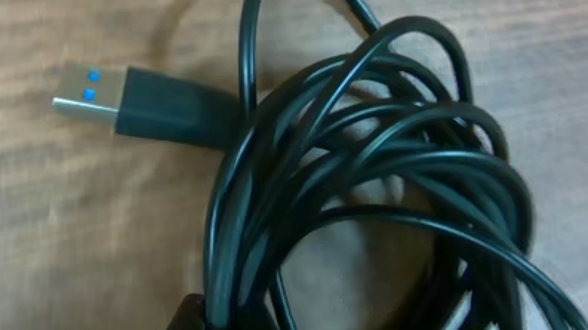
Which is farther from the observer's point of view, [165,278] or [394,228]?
[394,228]

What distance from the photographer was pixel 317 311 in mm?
125

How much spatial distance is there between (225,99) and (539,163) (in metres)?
0.11

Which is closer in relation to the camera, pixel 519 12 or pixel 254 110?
pixel 254 110

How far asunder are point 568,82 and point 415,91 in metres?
0.08

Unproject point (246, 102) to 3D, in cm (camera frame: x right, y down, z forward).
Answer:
(-1.0, -1.3, 10.1)

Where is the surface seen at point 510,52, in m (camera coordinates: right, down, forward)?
(0.067, -0.036, 0.160)

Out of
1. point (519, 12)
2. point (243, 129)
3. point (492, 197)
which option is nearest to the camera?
point (243, 129)

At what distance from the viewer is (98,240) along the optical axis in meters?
0.10

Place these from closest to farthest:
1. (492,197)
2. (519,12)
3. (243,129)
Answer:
(243,129) < (492,197) < (519,12)

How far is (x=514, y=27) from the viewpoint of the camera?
16.1cm

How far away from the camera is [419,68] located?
117 millimetres

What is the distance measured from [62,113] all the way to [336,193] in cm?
6.0

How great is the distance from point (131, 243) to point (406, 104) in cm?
6.8

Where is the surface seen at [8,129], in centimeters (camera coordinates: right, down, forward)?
(-5.9, -0.7, 9.1)

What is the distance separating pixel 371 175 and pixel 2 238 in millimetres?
77

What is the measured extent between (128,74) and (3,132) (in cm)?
2.8

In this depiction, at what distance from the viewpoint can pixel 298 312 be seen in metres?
0.12

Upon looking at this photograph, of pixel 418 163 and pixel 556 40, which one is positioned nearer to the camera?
pixel 418 163

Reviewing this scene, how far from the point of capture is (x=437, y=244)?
13.3 centimetres

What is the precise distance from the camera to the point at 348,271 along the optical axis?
0.426 feet

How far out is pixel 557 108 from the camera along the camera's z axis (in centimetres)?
17.0

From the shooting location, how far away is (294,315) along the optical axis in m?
0.12
